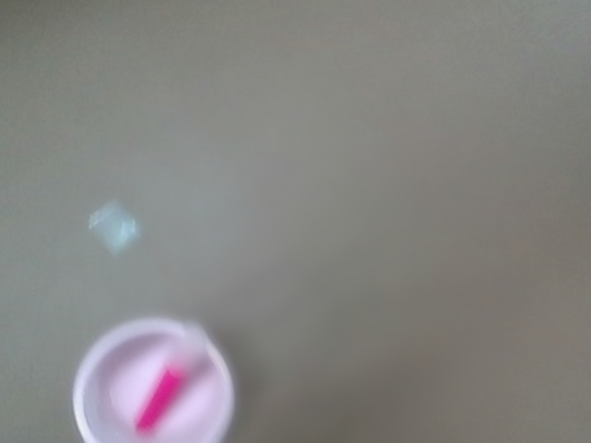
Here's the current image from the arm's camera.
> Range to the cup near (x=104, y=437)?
39.3 cm
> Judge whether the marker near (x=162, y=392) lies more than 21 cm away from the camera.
yes
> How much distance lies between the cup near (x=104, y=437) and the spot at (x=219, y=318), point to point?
12.2 cm
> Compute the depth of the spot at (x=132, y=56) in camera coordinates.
49.7 cm
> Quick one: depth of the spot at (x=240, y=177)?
49.6 cm
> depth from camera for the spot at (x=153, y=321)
46.9 cm
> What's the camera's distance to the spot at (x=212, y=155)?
49.5 cm
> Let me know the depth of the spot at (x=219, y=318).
47.6 cm
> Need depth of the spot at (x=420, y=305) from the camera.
50.1 cm
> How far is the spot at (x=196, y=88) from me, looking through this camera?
50.1 cm
